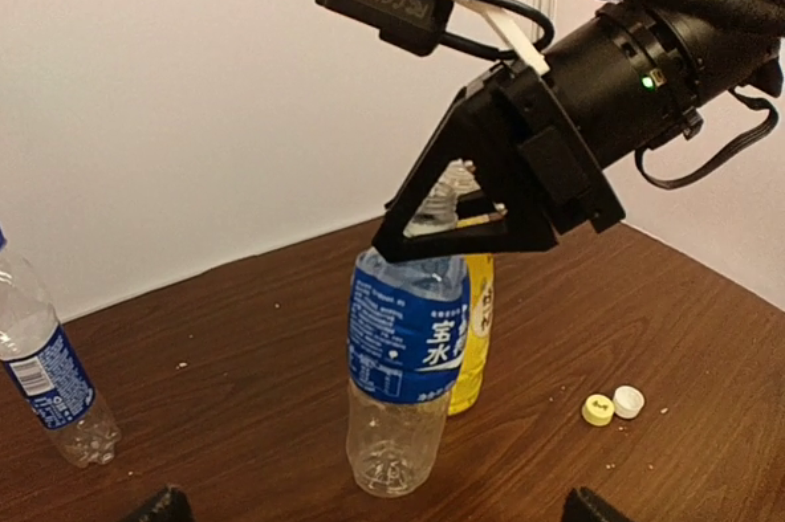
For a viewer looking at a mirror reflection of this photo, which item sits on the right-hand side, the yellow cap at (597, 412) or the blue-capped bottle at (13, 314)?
the blue-capped bottle
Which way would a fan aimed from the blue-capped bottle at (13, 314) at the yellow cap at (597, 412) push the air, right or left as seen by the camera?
right
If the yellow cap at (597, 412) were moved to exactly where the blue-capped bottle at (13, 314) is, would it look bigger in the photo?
yes
